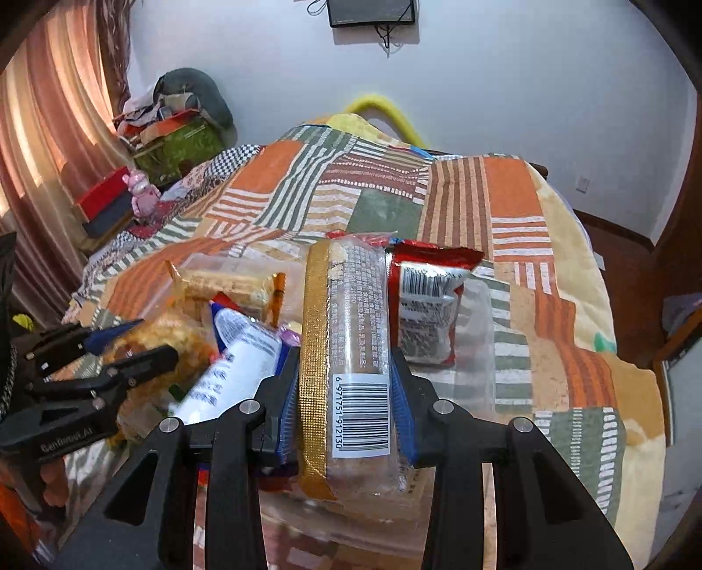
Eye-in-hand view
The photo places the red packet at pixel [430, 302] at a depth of 14.5 cm.
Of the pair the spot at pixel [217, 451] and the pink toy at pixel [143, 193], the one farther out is the pink toy at pixel [143, 193].
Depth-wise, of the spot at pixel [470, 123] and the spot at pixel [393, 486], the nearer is the spot at pixel [393, 486].
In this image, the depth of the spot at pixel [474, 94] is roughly 94.0 cm.
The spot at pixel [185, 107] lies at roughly 109.3 cm from the camera.
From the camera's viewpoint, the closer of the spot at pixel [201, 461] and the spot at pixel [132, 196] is the spot at pixel [201, 461].
